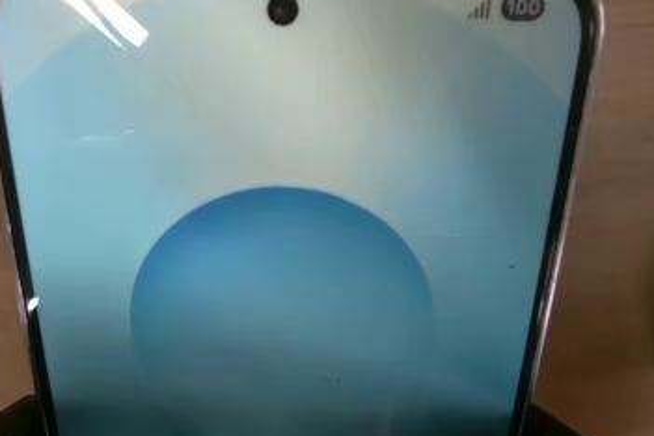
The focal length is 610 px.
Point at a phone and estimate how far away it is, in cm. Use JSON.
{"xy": [289, 122], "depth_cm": 7.1}
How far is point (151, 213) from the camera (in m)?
0.075
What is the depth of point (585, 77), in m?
0.069
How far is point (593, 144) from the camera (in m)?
0.167
